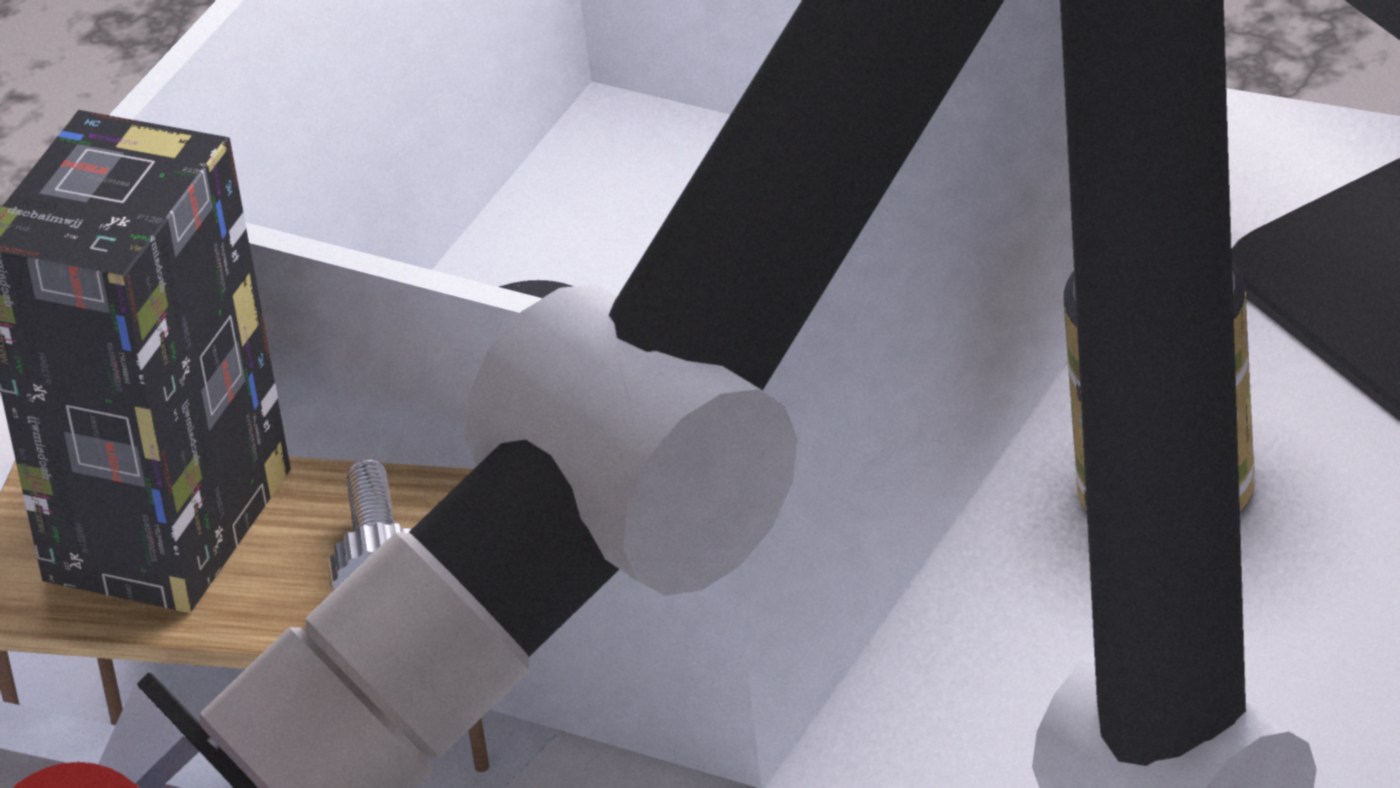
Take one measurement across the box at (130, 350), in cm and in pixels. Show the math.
Physical size ≈ 19.2 cm
Edges: (87, 111), (178, 610)
Size in pixels = √((178 - 87)² + (610 - 111)²) = 507 px
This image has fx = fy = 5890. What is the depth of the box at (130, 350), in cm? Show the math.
Distance = focal length · physical size / size in pixels = 5890 · 19.2 / 507 = 223.1 cm
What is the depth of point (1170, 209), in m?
1.97
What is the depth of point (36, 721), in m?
1.88
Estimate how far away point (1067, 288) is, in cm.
239.6
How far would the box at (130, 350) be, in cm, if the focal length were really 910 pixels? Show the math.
Distance = focal length · physical size / size in pixels = 910 · 19.2 / 507 = 34.5 cm
